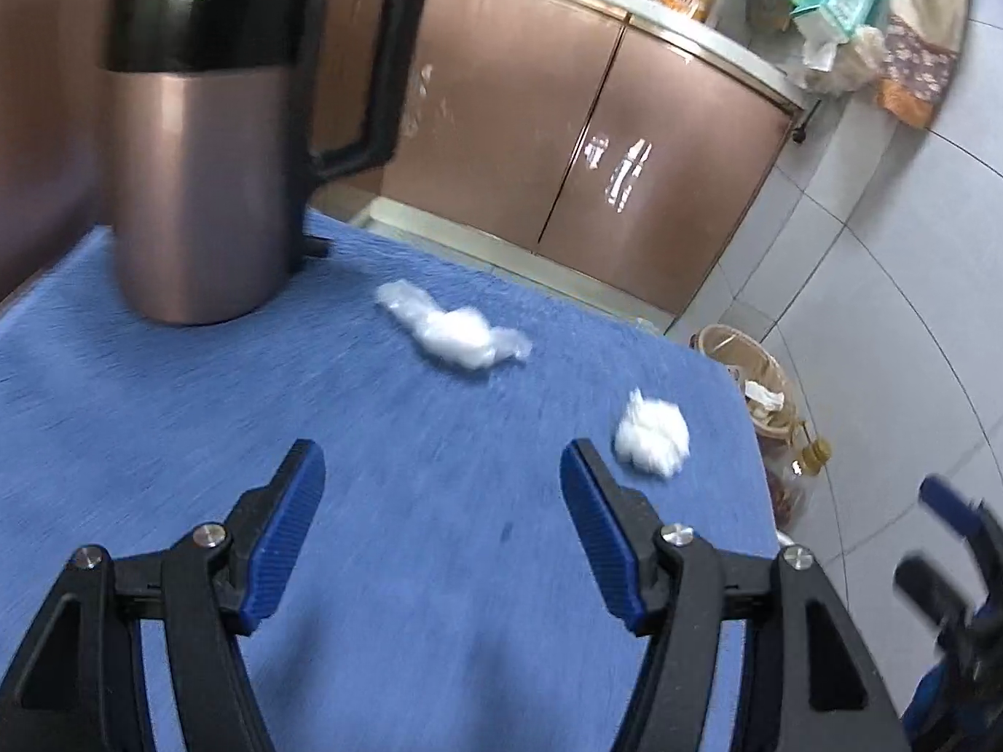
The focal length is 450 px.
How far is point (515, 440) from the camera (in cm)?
26.0
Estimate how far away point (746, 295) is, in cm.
85.2
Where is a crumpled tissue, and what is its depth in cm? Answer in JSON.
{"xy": [652, 433], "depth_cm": 25.5}
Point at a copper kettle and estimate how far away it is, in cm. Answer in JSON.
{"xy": [202, 202], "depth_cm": 21.8}
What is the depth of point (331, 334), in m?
0.288
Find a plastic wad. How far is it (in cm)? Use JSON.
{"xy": [454, 333], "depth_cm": 27.9}
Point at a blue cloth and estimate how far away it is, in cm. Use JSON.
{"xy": [86, 421], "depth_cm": 19.0}
